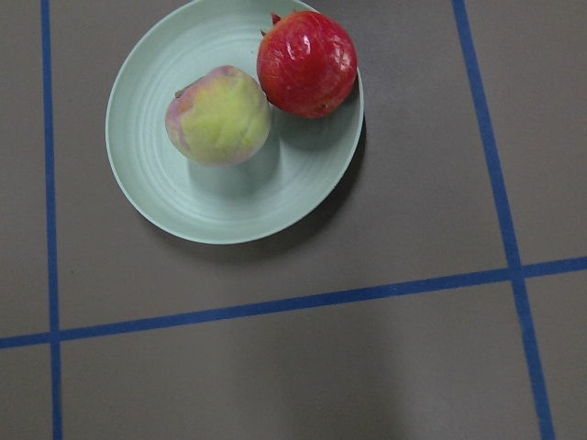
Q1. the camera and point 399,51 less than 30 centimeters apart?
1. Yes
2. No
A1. 2

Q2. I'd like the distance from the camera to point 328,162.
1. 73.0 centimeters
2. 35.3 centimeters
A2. 2

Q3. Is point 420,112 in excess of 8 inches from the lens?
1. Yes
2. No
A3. 1

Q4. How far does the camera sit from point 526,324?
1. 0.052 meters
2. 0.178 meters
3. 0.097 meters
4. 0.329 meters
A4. 4

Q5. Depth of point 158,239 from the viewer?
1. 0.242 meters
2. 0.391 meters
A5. 2

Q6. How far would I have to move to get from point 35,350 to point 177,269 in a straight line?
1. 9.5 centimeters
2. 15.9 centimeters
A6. 2

